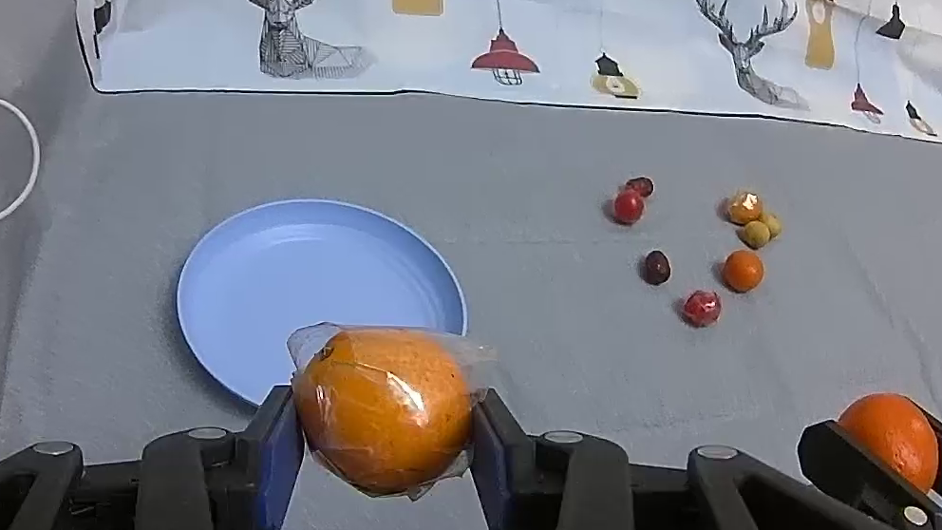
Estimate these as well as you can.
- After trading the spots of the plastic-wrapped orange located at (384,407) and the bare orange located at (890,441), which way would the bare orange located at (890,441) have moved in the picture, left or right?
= left
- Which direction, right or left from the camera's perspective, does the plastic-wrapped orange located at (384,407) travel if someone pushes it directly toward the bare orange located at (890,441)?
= right
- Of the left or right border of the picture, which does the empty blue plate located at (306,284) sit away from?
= right
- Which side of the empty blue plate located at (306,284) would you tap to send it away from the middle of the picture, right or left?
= right
